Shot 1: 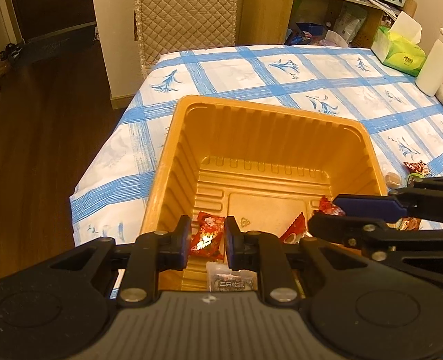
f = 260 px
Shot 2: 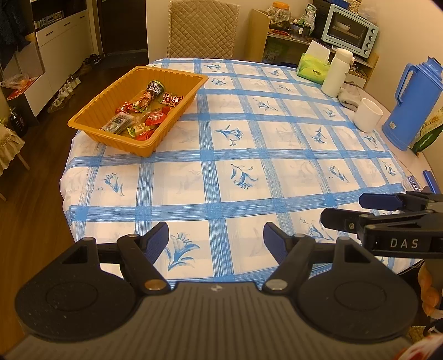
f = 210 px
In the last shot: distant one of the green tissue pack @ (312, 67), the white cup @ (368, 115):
green tissue pack
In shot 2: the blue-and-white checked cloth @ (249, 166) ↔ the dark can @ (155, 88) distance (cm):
31
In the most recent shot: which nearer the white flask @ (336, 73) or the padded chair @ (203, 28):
white flask
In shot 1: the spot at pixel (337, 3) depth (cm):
109
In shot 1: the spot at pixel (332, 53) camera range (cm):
49
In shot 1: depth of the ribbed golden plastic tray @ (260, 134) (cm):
27
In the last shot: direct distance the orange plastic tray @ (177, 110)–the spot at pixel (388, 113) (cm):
91
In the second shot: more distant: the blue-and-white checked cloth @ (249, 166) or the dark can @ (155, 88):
dark can
